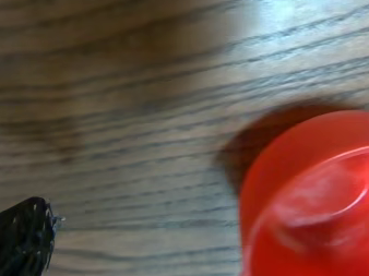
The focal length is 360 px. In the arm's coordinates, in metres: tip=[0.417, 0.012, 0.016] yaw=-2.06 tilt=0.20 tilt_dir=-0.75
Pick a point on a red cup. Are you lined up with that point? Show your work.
Red cup: at (355, 196)
Going straight down, the gripper lands at: (219, 179)
Offset right in the picture ≈ 0.045 m
Offset up in the picture ≈ -0.006 m
Picture right, in the arm's axes = (cos(yaw), sin(yaw)) = (cos(-2.06), sin(-2.06)) = (-0.470, -0.883)
Picture up, in the arm's axes = (-sin(yaw), cos(yaw)) = (0.883, -0.470)
Move = offset right × picture right + offset up × picture up = 0.045 × (-0.470, -0.883) + (-0.006) × (0.883, -0.470) = (-0.026, -0.037) m
New position = tip + move = (0.417, 0.012) + (-0.026, -0.037) = (0.391, -0.025) m
Length of the move = √((-0.026)² + (-0.037)²) = 0.045 m
Lined up (within 0.02 m)? 0.045 ≥ 0.02, so no
